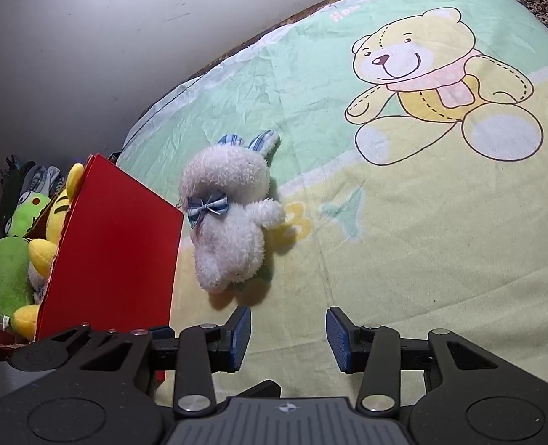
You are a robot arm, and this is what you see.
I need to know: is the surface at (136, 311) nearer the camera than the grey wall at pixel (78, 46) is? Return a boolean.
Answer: True
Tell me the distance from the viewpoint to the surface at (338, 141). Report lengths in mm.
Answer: 277mm
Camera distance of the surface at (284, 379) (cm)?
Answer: 19.8cm
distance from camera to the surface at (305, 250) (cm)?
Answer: 24.1cm
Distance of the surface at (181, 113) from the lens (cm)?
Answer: 52.9cm
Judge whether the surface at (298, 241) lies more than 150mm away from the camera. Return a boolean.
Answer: True
